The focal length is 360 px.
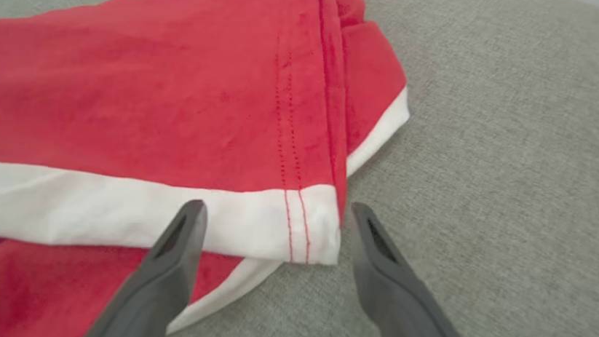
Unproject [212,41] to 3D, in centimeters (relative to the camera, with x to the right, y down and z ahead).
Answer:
(-3.6, -5.3, 14.7)

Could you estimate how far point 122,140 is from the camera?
4.93 inches

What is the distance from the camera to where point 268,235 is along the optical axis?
11.0 cm

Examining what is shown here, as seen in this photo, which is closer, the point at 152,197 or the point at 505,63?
the point at 152,197

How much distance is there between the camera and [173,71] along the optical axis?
0.456ft

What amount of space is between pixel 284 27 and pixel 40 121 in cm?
10.0

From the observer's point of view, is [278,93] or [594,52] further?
[594,52]

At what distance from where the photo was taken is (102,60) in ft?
0.463

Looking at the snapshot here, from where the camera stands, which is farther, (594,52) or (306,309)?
(594,52)

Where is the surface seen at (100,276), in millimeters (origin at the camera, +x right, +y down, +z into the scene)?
(-61, 34, 108)

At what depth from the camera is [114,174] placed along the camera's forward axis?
0.117 metres

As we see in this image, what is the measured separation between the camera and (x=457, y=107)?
0.163m

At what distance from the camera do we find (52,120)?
0.126 metres

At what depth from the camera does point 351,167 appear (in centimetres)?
12.7

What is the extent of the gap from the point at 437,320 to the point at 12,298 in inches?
4.52

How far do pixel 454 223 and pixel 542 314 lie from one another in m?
0.037

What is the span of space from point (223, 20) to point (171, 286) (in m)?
0.119

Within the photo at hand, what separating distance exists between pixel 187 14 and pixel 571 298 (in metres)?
0.182

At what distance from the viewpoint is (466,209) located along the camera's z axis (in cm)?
13.5

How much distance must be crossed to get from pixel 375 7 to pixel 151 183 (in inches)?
6.45

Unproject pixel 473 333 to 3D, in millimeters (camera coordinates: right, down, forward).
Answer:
(54, 51, 114)
